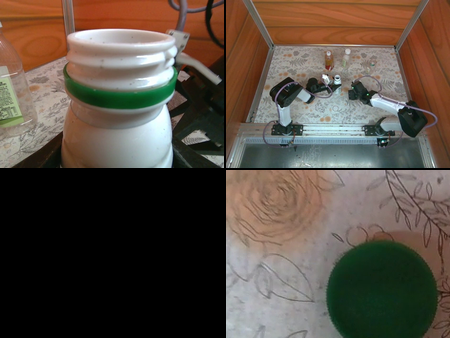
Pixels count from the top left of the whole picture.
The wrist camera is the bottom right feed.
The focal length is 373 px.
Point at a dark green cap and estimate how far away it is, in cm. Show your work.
Position in the image: (382, 295)
Edges: (326, 296), (437, 296)
Span in the image = 437 - 326 = 111 px
Real span ≈ 3.8 cm
Depth = focal length · real span / span in the image = 373 · 3.8 / 111 = 12.8 cm
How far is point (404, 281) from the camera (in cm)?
12.6
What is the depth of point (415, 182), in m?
0.14
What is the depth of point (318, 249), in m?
0.14
